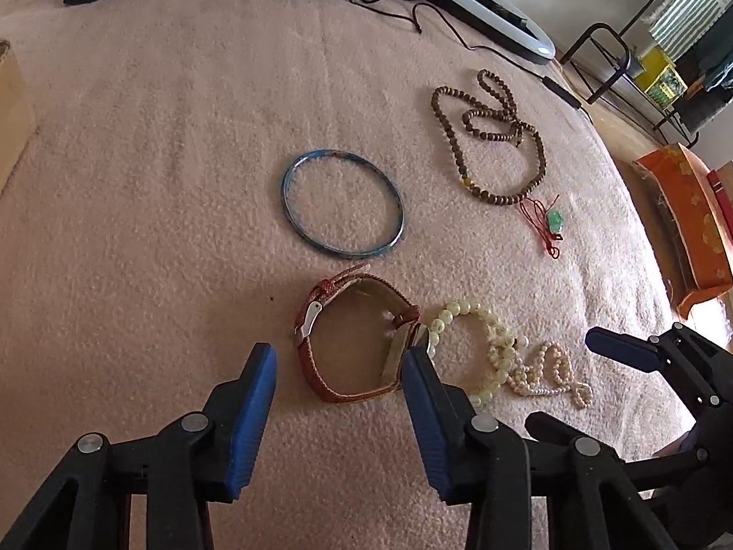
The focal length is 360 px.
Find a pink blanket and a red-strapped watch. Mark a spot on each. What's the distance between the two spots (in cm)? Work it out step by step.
Pink blanket: pixel (138, 254), depth ≈ 14.9 cm
Red-strapped watch: pixel (408, 331), depth ≈ 16.1 cm
Difference across the image ≈ 12.9 cm
Depth difference = 16.1 - 14.9 = 1.2 cm
Straight-line distance = √(difference across the image² + depth difference²) = √(12.9² + 1.2²) = 13.0 cm
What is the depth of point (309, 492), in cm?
13.1
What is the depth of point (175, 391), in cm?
13.2
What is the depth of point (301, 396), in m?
0.148
